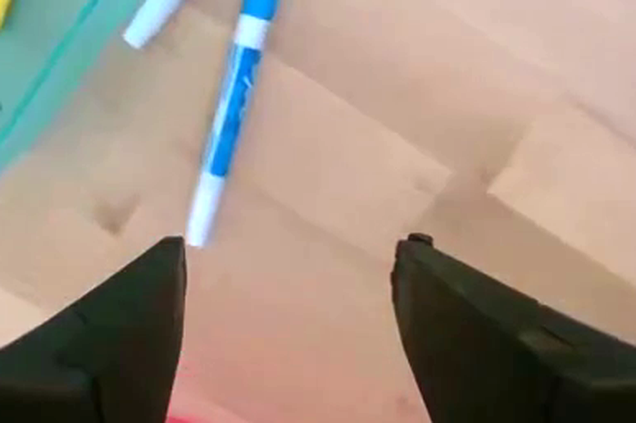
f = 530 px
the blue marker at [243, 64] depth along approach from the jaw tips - 10cm
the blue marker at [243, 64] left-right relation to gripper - left
